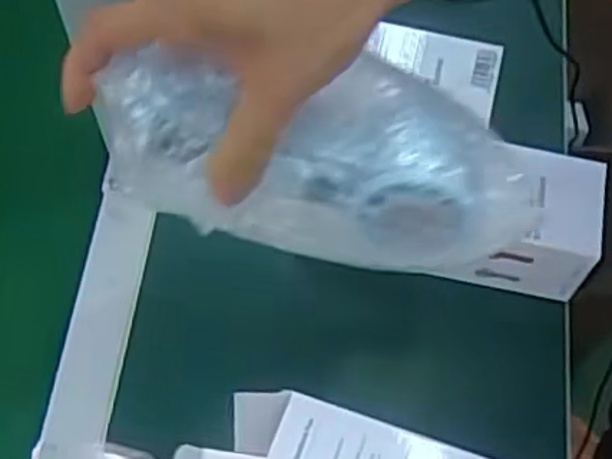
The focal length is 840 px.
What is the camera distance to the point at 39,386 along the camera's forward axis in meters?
0.623

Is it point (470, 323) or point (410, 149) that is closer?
point (410, 149)

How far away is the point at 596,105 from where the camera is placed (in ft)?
4.072

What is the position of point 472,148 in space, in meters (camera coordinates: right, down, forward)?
(0.073, -0.035, 0.367)

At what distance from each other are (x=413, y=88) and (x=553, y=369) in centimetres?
30.9

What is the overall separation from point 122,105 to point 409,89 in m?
0.124

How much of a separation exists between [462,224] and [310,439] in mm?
146

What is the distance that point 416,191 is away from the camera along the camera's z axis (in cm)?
35.8

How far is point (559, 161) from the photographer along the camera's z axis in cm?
55.2

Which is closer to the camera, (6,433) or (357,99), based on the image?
(357,99)

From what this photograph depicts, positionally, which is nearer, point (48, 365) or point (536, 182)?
point (536, 182)

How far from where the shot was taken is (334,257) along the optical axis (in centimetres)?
38.5

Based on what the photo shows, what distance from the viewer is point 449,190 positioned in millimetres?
356

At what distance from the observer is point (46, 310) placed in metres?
0.619

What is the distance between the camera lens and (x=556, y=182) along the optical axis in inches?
21.55

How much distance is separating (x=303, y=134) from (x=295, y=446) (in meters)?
0.167

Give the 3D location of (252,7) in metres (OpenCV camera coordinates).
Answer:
(-0.020, -0.083, 0.315)

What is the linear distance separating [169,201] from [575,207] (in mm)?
295

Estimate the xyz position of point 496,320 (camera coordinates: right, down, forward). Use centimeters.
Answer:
(13.6, 6.5, 59.9)

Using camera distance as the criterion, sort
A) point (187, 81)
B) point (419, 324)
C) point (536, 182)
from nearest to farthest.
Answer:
point (187, 81) → point (536, 182) → point (419, 324)

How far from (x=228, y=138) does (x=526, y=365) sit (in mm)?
354

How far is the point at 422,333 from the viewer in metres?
0.608

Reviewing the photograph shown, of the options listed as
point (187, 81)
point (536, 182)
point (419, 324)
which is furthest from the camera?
point (419, 324)
